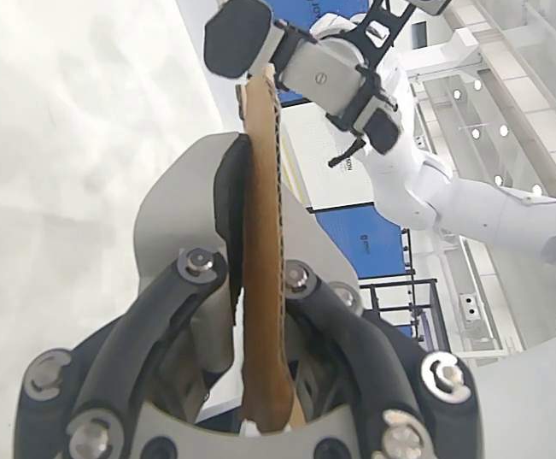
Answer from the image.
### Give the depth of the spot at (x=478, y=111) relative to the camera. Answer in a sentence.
Seen from the camera, the spot at (x=478, y=111) lies at a depth of 5.97 metres.

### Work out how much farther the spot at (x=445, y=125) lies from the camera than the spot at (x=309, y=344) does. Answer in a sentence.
In this image, the spot at (x=445, y=125) is behind the spot at (x=309, y=344) by roughly 6.20 metres.

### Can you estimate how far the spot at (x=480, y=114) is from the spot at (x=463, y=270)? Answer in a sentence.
The actual distance between the spot at (x=463, y=270) and the spot at (x=480, y=114) is close to 2.31 metres.

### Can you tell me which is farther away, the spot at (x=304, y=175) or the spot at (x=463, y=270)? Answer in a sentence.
Of the spot at (x=304, y=175) and the spot at (x=463, y=270), the one with the larger depth is the spot at (x=463, y=270).

